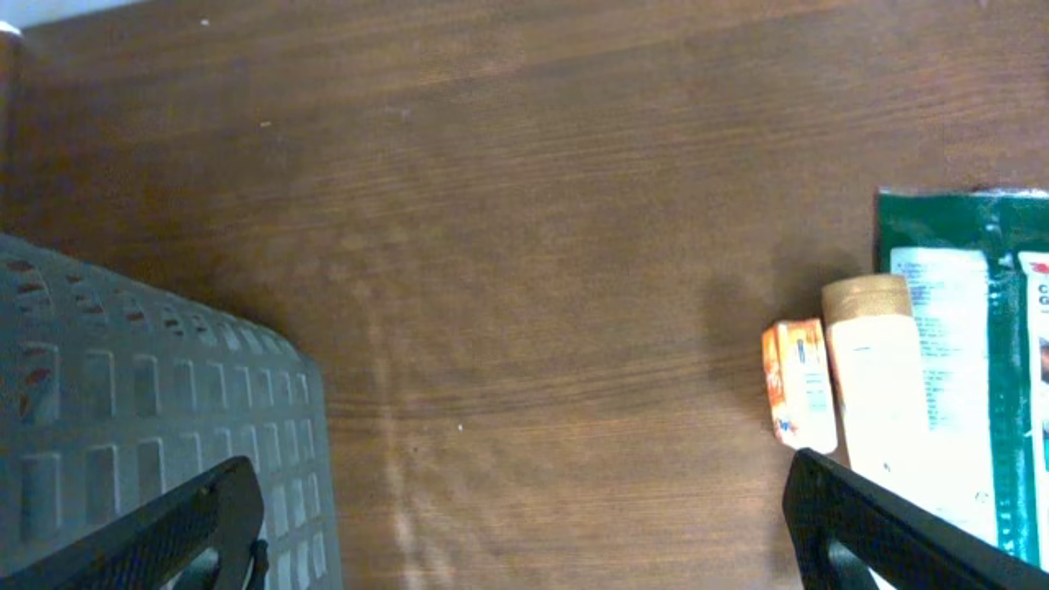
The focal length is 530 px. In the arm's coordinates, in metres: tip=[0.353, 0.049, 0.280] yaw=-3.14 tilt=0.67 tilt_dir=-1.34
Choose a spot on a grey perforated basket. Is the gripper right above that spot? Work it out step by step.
Grey perforated basket: at (154, 385)
Going straight down, the gripper lands at: (595, 421)
Gap right in the picture ≈ -0.175 m
Gap up in the picture ≈ 0.018 m
Picture right, in the arm's axes = (cos(yaw), sin(yaw)) = (cos(-3.14), sin(-3.14)) = (-1.000, -0.002)
Picture up, in the arm's axes = (-sin(yaw), cos(yaw)) = (0.002, -1.000)
Move = gap right · picture right + gap up · picture up = -0.175 · (-1.000, -0.002) + 0.018 · (0.002, -1.000) = (0.175, -0.018) m
Goal = tip + move = (0.353, 0.049) + (0.175, -0.018) = (0.528, 0.031) m
Length of the move = √(0.175² + (-0.018)²) = 0.176 m
Lined up (within 0.02 m)? 0.176 ≥ 0.02, so no
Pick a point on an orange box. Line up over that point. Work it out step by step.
Orange box: at (792, 341)
Going straight down, the gripper lands at: (595, 421)
Gap right in the picture ≈ 0.118 m
Gap up in the picture ≈ 0.050 m
Picture right, in the arm's axes = (cos(yaw), sin(yaw)) = (cos(-3.14), sin(-3.14)) = (-1.000, -0.002)
Picture up, in the arm's axes = (-sin(yaw), cos(yaw)) = (0.002, -1.000)
Move = gap right · picture right + gap up · picture up = 0.118 · (-1.000, -0.002) + 0.050 · (0.002, -1.000) = (-0.118, -0.050) m
Goal = tip + move = (0.353, 0.049) + (-0.118, -0.050) = (0.235, -0.001) m
Length of the move = √((-0.118)² + (-0.050)²) = 0.128 m
Already lined up (within 0.02 m)? 0.128 ≥ 0.02, so no
